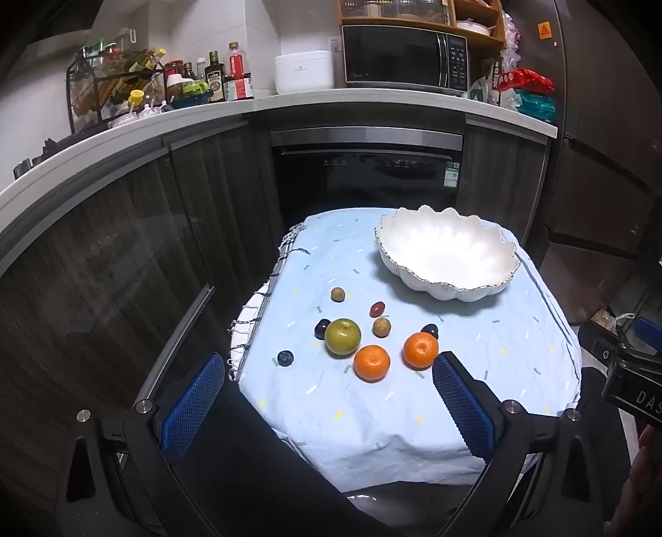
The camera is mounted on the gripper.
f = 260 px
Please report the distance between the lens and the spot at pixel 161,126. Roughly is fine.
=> 30 cm
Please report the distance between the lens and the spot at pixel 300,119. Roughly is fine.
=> 63 cm
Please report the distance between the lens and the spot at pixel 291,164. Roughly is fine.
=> 73 cm
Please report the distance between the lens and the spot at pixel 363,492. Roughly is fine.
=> 23 cm
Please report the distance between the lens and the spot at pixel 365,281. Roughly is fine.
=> 45 cm
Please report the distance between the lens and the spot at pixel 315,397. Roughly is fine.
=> 29 cm
